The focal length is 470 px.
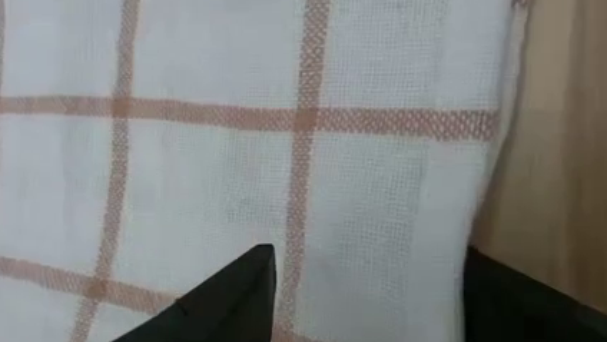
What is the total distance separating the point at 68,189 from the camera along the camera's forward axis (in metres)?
0.152

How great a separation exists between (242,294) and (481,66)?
66 millimetres

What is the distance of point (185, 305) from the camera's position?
73 mm

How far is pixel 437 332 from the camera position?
0.318 feet

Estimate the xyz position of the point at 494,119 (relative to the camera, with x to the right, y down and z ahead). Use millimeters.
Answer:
(40, -11, 95)

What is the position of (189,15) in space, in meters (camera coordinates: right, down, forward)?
(-0.032, -0.043, 0.132)

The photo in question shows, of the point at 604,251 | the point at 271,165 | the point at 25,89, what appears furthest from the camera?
the point at 25,89

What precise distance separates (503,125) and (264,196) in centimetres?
5.9

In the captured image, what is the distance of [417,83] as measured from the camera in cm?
10.2

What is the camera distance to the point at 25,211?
161mm

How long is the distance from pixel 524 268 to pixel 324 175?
4.9cm

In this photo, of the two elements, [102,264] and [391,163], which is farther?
[102,264]

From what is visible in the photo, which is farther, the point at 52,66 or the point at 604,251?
the point at 52,66

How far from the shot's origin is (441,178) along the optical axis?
99 millimetres

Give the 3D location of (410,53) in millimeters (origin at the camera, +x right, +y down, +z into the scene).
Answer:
(24, -26, 103)

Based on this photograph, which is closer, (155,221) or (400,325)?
(400,325)

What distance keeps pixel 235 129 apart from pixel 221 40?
0.025 meters

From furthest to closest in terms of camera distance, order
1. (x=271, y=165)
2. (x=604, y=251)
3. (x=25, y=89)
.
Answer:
(x=25, y=89)
(x=271, y=165)
(x=604, y=251)

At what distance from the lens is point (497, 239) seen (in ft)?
0.325

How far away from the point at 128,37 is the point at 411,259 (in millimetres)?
105

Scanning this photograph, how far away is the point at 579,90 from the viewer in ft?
0.303

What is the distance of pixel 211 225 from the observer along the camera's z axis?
12.7cm

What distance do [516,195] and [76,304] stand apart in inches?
5.22
